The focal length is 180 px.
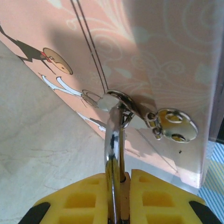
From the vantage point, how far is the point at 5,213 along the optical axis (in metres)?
0.10

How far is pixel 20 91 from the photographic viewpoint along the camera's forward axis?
0.307 ft

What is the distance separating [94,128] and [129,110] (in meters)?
0.08

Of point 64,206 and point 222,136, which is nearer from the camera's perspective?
point 64,206

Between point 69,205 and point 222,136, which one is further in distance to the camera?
point 222,136

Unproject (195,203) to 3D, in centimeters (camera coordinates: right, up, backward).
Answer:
(2.8, -3.1, -6.1)

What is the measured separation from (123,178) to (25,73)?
7.0 centimetres

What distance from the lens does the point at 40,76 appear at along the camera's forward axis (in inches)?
3.86

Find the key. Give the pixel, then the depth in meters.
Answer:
(173, 125), 0.069 meters

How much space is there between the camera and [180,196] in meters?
0.07

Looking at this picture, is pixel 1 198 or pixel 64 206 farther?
pixel 1 198

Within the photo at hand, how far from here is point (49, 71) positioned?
0.09 metres

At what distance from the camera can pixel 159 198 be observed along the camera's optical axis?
70mm

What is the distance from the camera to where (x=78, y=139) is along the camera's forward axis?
14.0 cm

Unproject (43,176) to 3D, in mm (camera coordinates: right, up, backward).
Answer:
(-45, -43, -121)

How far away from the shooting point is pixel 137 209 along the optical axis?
60 millimetres

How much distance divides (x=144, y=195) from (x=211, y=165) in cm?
59.4

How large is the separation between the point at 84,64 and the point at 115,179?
0.135ft
